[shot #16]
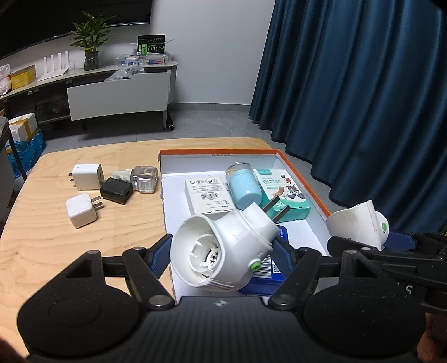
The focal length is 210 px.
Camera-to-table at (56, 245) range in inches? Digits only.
7
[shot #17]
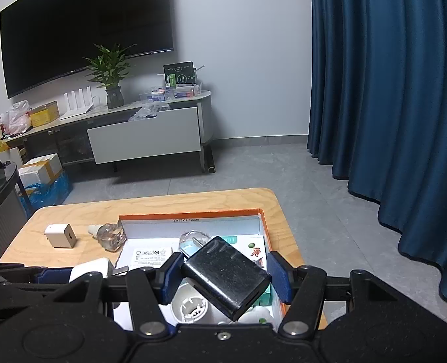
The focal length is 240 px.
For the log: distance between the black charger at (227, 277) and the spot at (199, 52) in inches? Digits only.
63
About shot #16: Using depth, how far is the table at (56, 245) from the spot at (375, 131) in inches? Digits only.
38
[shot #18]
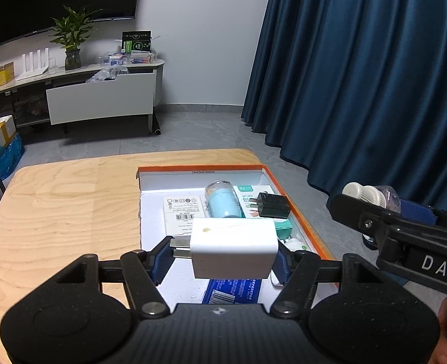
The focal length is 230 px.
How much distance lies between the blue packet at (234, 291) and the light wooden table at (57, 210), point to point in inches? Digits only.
10
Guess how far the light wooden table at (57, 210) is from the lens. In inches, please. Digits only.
10
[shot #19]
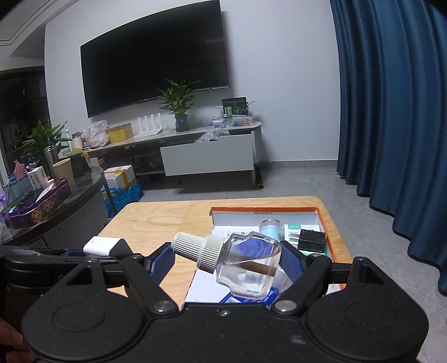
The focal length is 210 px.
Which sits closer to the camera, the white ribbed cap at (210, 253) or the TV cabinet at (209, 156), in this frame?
white ribbed cap
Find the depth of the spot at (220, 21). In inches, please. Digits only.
46
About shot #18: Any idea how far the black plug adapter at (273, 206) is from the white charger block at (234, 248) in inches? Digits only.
7
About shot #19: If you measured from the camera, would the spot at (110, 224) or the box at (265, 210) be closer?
box at (265, 210)
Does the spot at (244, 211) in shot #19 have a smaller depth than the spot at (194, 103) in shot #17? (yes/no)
yes
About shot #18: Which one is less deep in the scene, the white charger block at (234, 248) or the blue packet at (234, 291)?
white charger block
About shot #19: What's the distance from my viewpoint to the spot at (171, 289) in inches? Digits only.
12
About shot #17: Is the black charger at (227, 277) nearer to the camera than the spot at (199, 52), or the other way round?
black charger at (227, 277)
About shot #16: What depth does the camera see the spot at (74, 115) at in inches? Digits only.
30
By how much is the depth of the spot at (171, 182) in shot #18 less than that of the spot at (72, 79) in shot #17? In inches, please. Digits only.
40
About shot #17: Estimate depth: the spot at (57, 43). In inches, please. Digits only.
45
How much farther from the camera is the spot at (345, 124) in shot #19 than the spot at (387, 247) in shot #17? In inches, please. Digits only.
20
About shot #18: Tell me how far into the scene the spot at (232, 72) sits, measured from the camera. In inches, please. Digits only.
52
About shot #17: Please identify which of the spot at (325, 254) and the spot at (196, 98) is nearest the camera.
spot at (325, 254)
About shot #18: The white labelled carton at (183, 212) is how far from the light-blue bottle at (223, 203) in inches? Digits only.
2
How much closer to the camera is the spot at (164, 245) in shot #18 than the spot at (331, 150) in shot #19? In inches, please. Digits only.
60
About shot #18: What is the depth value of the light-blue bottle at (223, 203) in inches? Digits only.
11
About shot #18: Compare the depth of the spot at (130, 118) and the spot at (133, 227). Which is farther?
spot at (130, 118)
